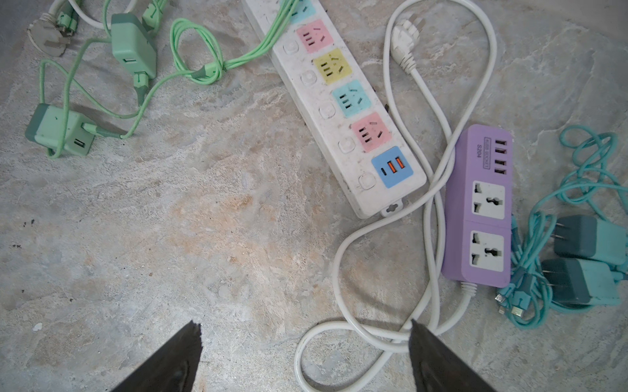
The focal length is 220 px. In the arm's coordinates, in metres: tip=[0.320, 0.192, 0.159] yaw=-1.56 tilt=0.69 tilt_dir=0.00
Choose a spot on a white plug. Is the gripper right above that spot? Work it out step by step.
White plug: at (404, 38)
Where the gripper would land: (298, 294)
Gap right in the image ≈ 0.127 m
Gap up in the image ≈ 0.278 m
Image right, in the arm's axes = (cos(yaw), sin(yaw)) = (cos(-1.56), sin(-1.56)) = (0.011, -1.000)
Image up, in the arm's axes = (-sin(yaw), cos(yaw)) = (1.000, 0.011)
Move = gap right * image right + gap up * image up = 0.127 * (0.011, -1.000) + 0.278 * (1.000, 0.011) = (0.279, -0.124) m
New position = tip + move = (0.320, 0.192) + (0.279, -0.124) = (0.599, 0.068) m
Distance to move = sqrt(0.279^2 + (-0.124)^2) = 0.305 m
Lined up (within 0.02 m)? 0.305 >= 0.02, so no
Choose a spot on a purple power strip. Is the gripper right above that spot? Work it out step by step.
Purple power strip: at (478, 202)
Where the gripper would land: (298, 294)
Gap right in the image ≈ 0.187 m
Gap up in the image ≈ 0.087 m
Image right, in the arm's axes = (cos(yaw), sin(yaw)) = (cos(-1.56), sin(-1.56)) = (0.011, -1.000)
Image up, in the arm's axes = (-sin(yaw), cos(yaw)) = (1.000, 0.011)
Move = gap right * image right + gap up * image up = 0.187 * (0.011, -1.000) + 0.087 * (1.000, 0.011) = (0.089, -0.186) m
New position = tip + move = (0.320, 0.192) + (0.089, -0.186) = (0.409, 0.006) m
Distance to move = sqrt(0.089^2 + (-0.186)^2) = 0.206 m
Lined up (within 0.02 m)? 0.206 >= 0.02, so no
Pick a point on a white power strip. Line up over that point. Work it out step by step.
White power strip: at (376, 168)
Where the gripper would land: (298, 294)
Gap right in the image ≈ 0.081 m
Gap up in the image ≈ 0.121 m
Image right, in the arm's axes = (cos(yaw), sin(yaw)) = (cos(-1.56), sin(-1.56)) = (0.011, -1.000)
Image up, in the arm's axes = (-sin(yaw), cos(yaw)) = (1.000, 0.011)
Move = gap right * image right + gap up * image up = 0.081 * (0.011, -1.000) + 0.121 * (1.000, 0.011) = (0.122, -0.080) m
New position = tip + move = (0.320, 0.192) + (0.122, -0.080) = (0.442, 0.112) m
Distance to move = sqrt(0.122^2 + (-0.080)^2) = 0.146 m
Lined up to begin with (within 0.02 m)? 0.146 >= 0.02, so no
